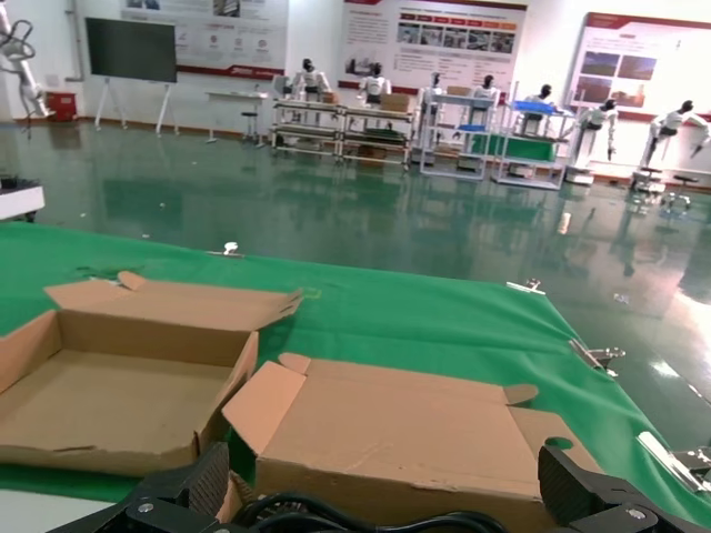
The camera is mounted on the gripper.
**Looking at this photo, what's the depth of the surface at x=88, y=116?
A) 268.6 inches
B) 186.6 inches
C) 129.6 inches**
A

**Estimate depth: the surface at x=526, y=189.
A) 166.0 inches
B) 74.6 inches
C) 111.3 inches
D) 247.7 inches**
D

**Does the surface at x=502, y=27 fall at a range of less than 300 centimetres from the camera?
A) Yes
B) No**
B

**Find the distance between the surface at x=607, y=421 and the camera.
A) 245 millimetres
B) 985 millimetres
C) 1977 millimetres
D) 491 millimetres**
D

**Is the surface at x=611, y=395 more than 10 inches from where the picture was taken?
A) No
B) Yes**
B

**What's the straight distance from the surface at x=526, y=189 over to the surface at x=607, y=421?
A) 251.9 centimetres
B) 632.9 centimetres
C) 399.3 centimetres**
B

